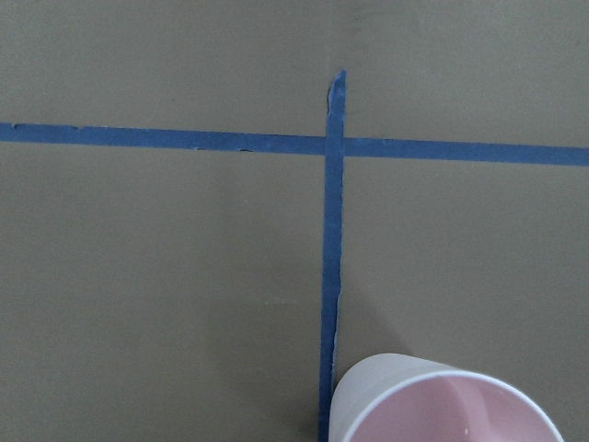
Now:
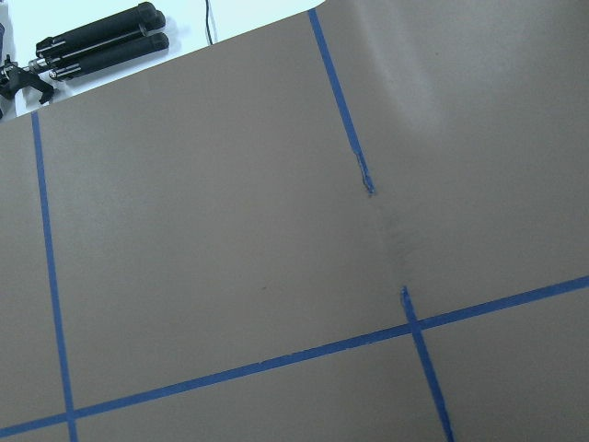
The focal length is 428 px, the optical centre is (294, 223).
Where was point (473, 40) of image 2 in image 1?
out of view
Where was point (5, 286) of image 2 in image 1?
out of view
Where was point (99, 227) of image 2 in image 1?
out of view
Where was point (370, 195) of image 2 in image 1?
out of view
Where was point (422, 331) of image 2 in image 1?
[345, 159]
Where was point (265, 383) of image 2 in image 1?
[11, 167]
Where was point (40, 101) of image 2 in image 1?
out of view
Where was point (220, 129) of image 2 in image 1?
out of view
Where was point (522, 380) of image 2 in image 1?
[488, 289]
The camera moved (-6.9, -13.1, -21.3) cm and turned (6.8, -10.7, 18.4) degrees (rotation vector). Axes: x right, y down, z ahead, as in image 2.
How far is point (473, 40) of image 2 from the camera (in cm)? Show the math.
Same point in image 1: out of view, so can't triangulate
Depth by eye ≈ 48.1 cm
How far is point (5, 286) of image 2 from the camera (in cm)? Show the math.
Same point in image 1: out of view, so can't triangulate
Depth by eye ≈ 54.2 cm
